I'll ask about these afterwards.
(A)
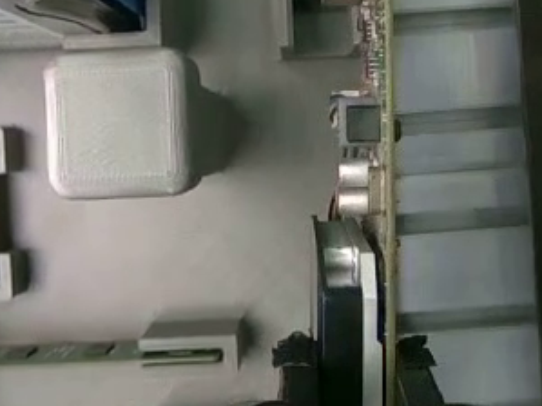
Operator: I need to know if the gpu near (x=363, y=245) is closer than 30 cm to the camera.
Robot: Yes
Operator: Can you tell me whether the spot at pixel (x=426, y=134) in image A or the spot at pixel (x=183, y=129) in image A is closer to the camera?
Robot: The closer one is the spot at pixel (x=183, y=129) in image A.
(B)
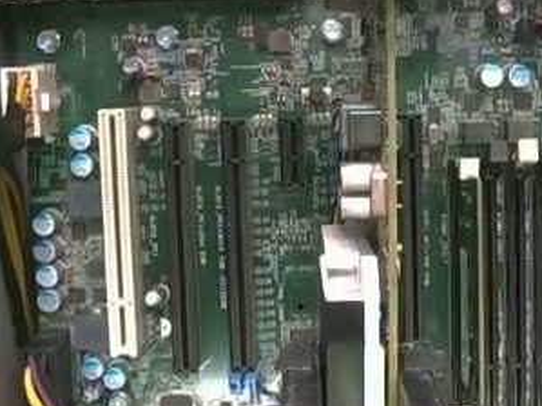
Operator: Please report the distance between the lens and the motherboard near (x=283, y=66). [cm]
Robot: It's about 25.2 cm away.
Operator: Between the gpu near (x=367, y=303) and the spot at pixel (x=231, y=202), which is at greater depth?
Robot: The spot at pixel (x=231, y=202) sits farther back.
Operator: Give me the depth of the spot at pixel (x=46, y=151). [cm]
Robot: That's 25.7 cm.
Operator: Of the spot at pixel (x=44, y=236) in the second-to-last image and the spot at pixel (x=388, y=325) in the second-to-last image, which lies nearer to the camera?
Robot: The spot at pixel (x=388, y=325) in the second-to-last image is nearer the lens.
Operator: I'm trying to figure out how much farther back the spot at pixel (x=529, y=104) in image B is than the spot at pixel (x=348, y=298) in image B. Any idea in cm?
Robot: About 11.7 cm further away.
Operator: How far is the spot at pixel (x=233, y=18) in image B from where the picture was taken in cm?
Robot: That's 25.0 cm.
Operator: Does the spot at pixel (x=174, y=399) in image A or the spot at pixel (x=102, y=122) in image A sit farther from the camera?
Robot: The spot at pixel (x=174, y=399) in image A is farther.
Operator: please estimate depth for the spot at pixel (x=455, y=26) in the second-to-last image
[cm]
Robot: Around 27.5 cm.
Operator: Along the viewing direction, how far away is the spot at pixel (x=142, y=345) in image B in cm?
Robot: The depth is 26.0 cm.
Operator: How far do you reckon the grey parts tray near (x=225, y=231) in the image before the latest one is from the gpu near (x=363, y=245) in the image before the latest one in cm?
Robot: Around 13.9 cm.
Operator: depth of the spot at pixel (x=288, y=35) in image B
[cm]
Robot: The depth is 24.8 cm.
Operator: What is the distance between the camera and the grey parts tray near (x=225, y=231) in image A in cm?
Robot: Around 28.3 cm.
